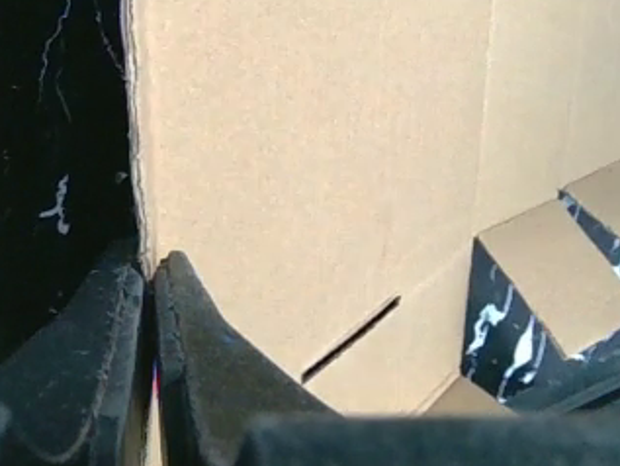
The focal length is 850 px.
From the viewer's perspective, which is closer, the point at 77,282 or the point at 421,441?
the point at 421,441

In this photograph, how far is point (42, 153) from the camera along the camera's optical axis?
207 millimetres

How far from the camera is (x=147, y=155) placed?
178mm

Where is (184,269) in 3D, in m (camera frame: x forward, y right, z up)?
(0.131, -0.020, -0.006)

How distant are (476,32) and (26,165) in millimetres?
139

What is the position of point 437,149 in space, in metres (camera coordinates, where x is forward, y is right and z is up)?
(0.262, 0.037, 0.025)

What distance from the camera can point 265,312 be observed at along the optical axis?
0.22 metres

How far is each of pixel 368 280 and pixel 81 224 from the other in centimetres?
8.6

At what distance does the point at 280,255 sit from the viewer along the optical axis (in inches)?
8.72

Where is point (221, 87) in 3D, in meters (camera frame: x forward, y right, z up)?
(0.190, -0.020, 0.033)

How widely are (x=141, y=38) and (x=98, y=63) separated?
4.8 cm

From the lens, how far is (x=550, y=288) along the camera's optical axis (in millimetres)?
334

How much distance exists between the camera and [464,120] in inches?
10.60

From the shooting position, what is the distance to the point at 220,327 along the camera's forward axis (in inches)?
4.14

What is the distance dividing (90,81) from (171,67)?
44 millimetres

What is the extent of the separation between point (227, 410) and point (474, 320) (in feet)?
1.03

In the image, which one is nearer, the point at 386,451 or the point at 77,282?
the point at 386,451

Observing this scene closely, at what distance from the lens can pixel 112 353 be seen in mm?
95

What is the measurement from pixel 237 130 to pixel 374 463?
0.549 feet

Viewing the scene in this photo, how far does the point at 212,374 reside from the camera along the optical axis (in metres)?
0.09
